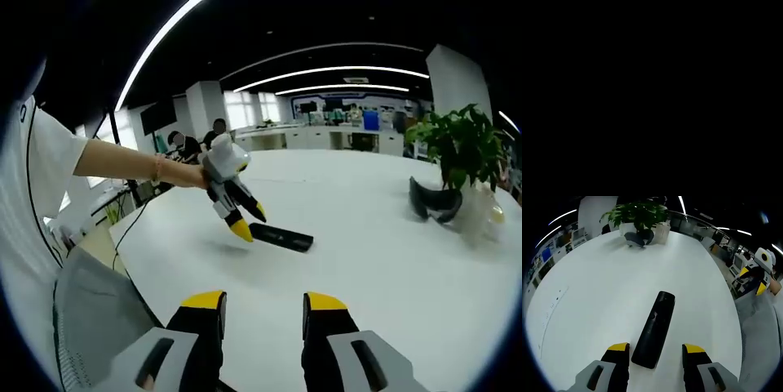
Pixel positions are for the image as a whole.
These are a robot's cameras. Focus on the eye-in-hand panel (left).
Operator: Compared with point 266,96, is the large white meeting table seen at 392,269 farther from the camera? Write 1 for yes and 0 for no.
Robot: 0
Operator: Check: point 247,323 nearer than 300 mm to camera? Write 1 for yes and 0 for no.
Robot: 1
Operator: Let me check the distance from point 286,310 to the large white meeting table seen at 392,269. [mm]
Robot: 189 mm
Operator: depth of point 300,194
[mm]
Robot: 512 mm
